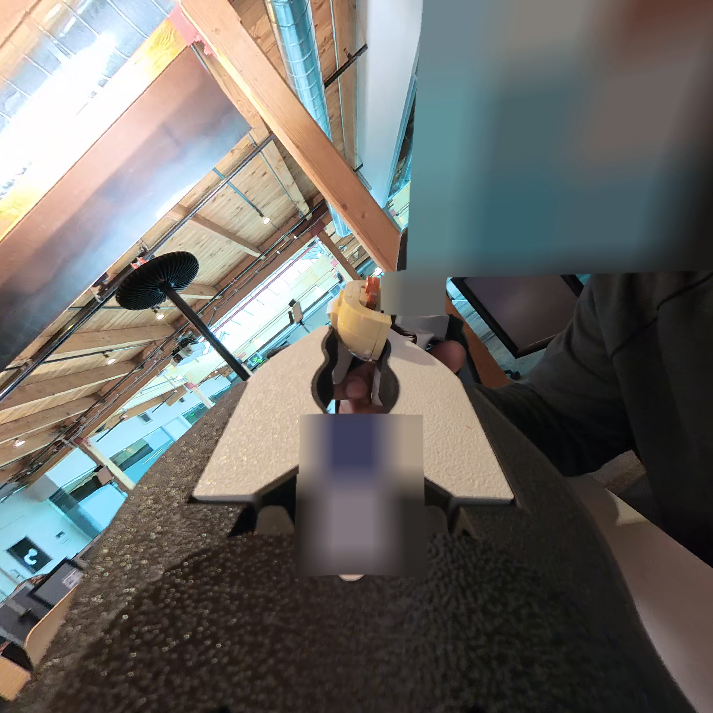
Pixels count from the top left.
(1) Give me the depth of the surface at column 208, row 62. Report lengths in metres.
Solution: 2.10 m
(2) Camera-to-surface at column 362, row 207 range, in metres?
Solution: 1.59 m
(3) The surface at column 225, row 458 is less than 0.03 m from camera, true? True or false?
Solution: false
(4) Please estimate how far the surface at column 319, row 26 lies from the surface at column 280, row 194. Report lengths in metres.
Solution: 2.40 m
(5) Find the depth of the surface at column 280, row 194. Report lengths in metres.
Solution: 4.99 m
